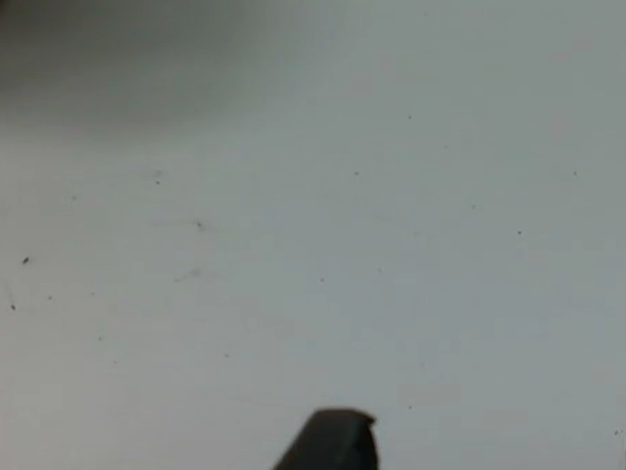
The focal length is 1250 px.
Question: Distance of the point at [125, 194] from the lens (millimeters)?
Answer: 407

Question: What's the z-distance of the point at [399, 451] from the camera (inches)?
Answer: 12.7

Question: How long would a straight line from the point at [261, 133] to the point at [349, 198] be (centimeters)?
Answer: 4.7

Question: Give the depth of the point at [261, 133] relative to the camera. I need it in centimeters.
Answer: 43.4

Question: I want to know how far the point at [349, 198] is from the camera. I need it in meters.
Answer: 0.405

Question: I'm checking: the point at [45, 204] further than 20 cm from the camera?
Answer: yes

